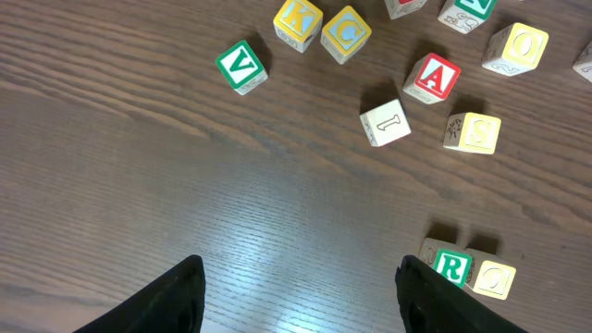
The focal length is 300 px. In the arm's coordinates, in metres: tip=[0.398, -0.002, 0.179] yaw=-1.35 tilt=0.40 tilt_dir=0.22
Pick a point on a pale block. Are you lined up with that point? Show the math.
Pale block: pixel (385, 123)
Spot straight below the gripper: (297, 191)
Offset right in the image ≈ 0.071 m
Offset up in the image ≈ 0.062 m
Image right, in the arm's axes = (cos(yaw), sin(yaw)) = (cos(-1.35), sin(-1.35)) = (0.219, -0.976)
Image up, in the arm's axes = (-sin(yaw), cos(yaw)) = (0.976, 0.219)
Move = offset right * image right + offset up * image up = 0.071 * (0.219, -0.976) + 0.062 * (0.976, 0.219) = (0.076, -0.056) m
Target = tip + move = (0.398, -0.002) + (0.076, -0.056) = (0.474, -0.058) m
Length of the move = sqrt(0.076^2 + (-0.056)^2) = 0.094 m
Lined up (within 0.02 m)? 0.094 >= 0.02, so no
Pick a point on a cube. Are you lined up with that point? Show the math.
Cube: pixel (346, 30)
Spot straight below the gripper: (297, 191)
Offset right in the image ≈ 0.037 m
Offset up in the image ≈ 0.135 m
Image right, in the arm's axes = (cos(yaw), sin(yaw)) = (cos(-1.35), sin(-1.35)) = (0.219, -0.976)
Image up, in the arm's axes = (-sin(yaw), cos(yaw)) = (0.976, 0.219)
Move = offset right * image right + offset up * image up = 0.037 * (0.219, -0.976) + 0.135 * (0.976, 0.219) = (0.140, -0.007) m
Target = tip + move = (0.398, -0.002) + (0.140, -0.007) = (0.538, -0.009) m
Length of the move = sqrt(0.140^2 + (-0.007)^2) = 0.140 m
Lined up (within 0.02 m)? 0.140 >= 0.02, so no
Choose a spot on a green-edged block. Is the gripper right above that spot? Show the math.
Green-edged block: pixel (453, 262)
Spot straight below the gripper: (297, 191)
Offset right in the image ≈ 0.134 m
Offset up in the image ≈ -0.054 m
Image right, in the arm's axes = (cos(yaw), sin(yaw)) = (cos(-1.35), sin(-1.35)) = (0.219, -0.976)
Image up, in the arm's axes = (-sin(yaw), cos(yaw)) = (0.976, 0.219)
Move = offset right * image right + offset up * image up = 0.134 * (0.219, -0.976) + (-0.054) * (0.976, 0.219) = (-0.023, -0.143) m
Target = tip + move = (0.398, -0.002) + (-0.023, -0.143) = (0.375, -0.145) m
Length of the move = sqrt((-0.023)^2 + (-0.143)^2) = 0.145 m
Lined up (within 0.02 m)? 0.145 >= 0.02, so no
